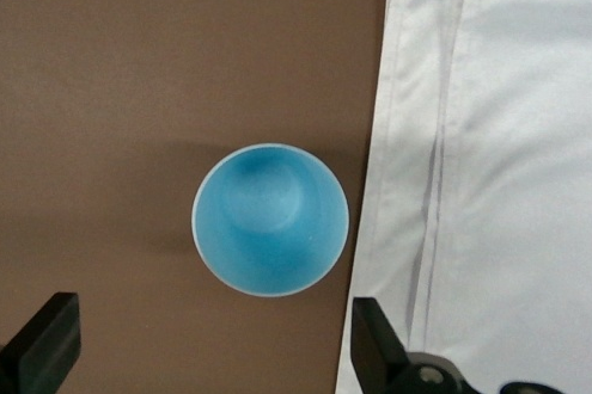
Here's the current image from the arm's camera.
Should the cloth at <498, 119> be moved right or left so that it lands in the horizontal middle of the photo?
left

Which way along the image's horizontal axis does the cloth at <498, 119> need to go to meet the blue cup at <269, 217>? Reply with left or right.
left

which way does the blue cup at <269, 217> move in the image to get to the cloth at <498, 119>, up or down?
up

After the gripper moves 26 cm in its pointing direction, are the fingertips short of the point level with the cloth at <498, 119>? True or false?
False

